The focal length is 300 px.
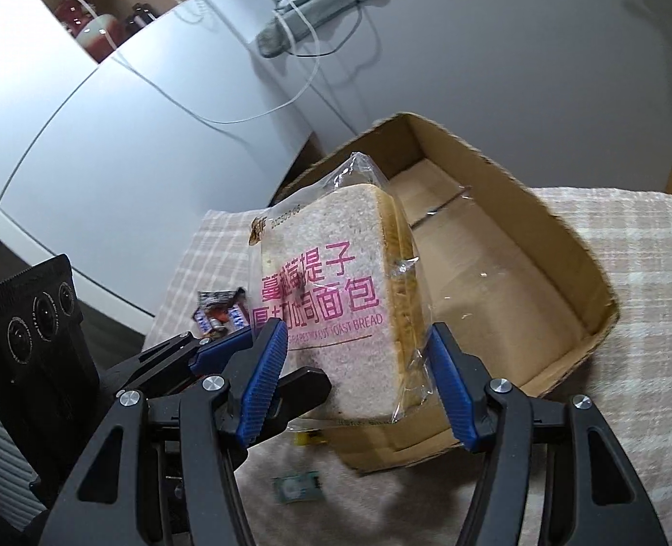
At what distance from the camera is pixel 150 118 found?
0.431 metres

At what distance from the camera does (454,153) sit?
217 mm

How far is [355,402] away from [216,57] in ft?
2.354

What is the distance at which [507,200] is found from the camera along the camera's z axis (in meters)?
0.177

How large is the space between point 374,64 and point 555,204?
1.661ft

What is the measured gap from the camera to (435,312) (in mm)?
211

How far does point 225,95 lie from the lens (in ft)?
1.790

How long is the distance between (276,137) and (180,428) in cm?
73.0

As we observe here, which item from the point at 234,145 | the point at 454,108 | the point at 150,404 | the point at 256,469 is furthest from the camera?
the point at 234,145

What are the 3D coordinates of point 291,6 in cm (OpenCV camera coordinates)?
(-11.0, -57.5, 45.0)

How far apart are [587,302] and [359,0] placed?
0.585 metres

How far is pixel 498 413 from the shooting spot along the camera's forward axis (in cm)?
6.9

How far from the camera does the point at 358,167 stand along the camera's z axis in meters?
0.129

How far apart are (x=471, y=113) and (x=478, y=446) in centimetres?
64.3

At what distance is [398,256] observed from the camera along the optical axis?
0.116m

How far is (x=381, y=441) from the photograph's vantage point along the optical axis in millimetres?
173

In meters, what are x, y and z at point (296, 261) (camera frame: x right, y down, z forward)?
(-0.018, -0.005, 0.132)

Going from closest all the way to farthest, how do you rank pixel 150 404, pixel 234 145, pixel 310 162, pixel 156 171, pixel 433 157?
1. pixel 150 404
2. pixel 433 157
3. pixel 156 171
4. pixel 234 145
5. pixel 310 162

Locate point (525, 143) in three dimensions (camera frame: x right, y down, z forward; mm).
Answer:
(415, -279, 511)

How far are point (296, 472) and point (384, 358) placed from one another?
0.176m

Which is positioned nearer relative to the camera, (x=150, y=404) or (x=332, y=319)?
(x=150, y=404)

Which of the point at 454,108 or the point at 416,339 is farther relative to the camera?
the point at 454,108
